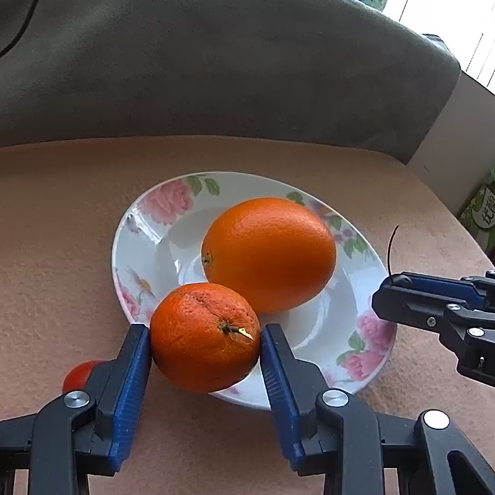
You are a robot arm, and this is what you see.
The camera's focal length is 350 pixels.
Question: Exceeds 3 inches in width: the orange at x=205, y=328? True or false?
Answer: false

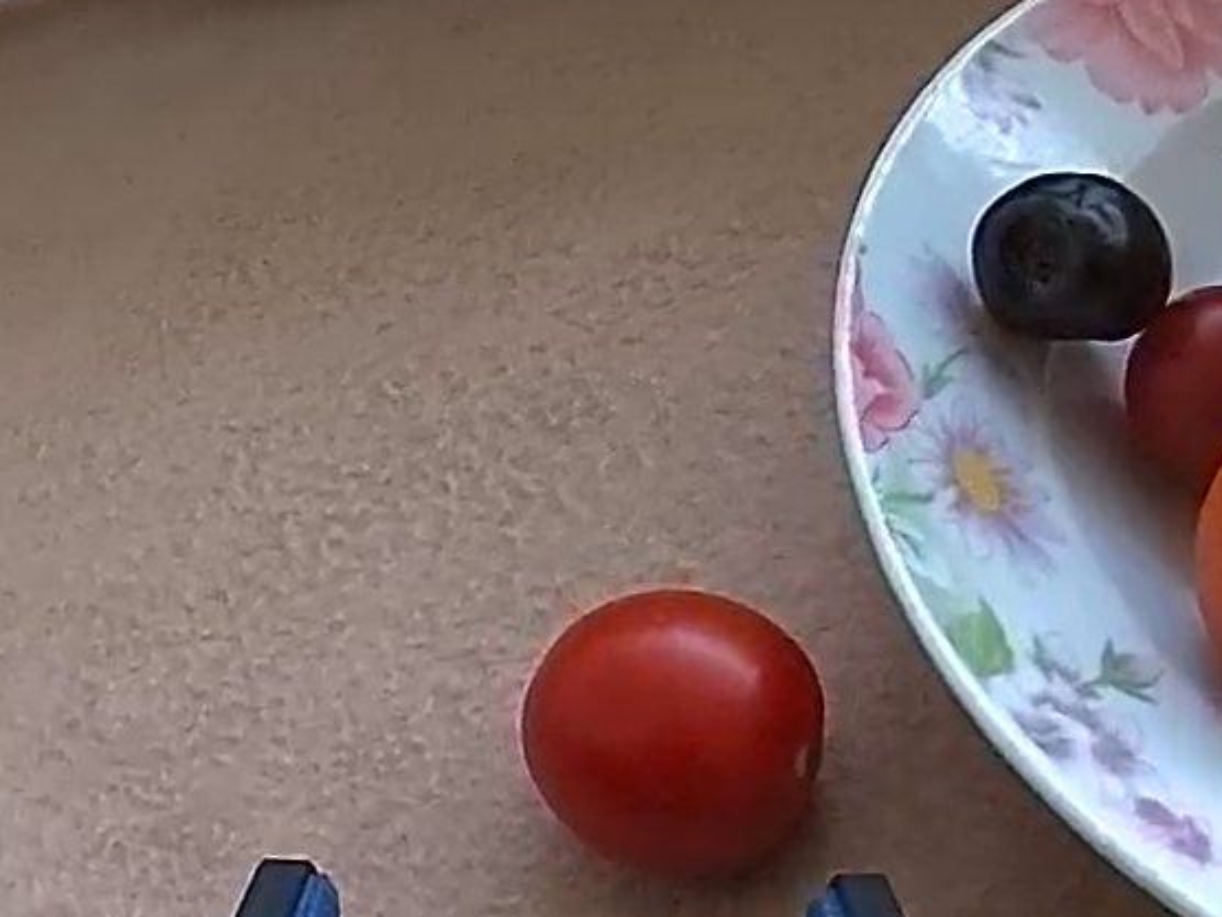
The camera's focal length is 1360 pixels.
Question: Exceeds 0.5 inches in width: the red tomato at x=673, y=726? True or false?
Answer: true

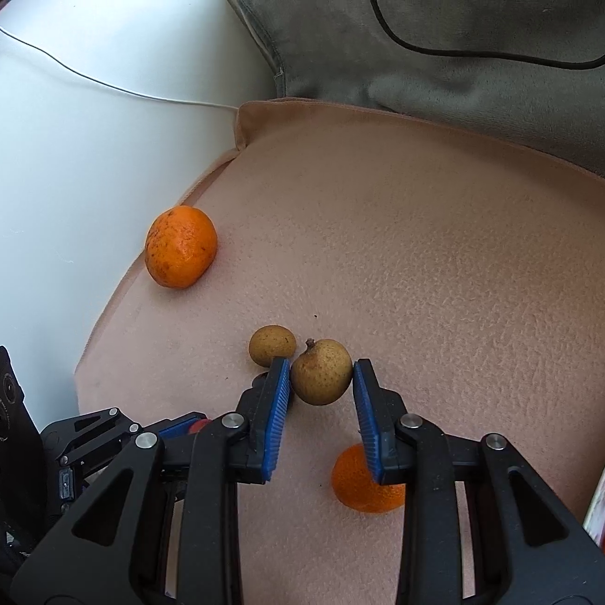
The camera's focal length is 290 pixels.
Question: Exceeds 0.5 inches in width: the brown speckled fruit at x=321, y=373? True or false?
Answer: true

